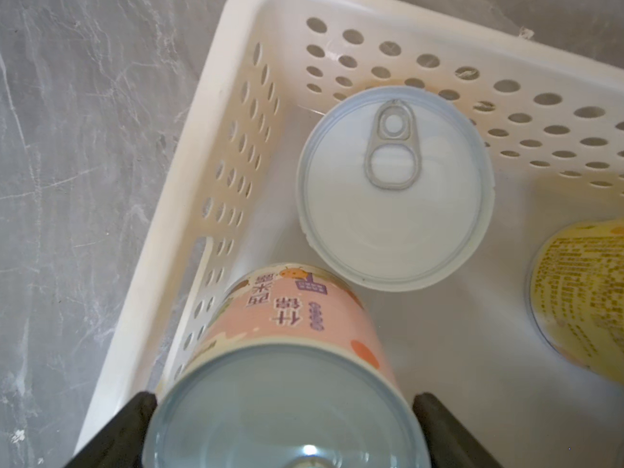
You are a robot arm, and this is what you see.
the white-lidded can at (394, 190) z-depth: 0.14 m
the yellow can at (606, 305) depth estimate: 0.15 m
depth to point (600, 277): 0.15 m
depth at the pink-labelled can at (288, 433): 0.09 m
